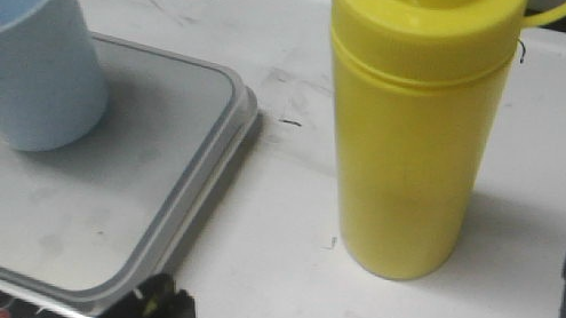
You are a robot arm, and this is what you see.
> To move the cup away from the middle of the image, do I slide it left or right? Format: JSON
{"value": "left"}
> Taking max over x of the image's centre point and the scale at (97, 209), which would be picked, the object or the centre? Format: JSON
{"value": "the centre"}
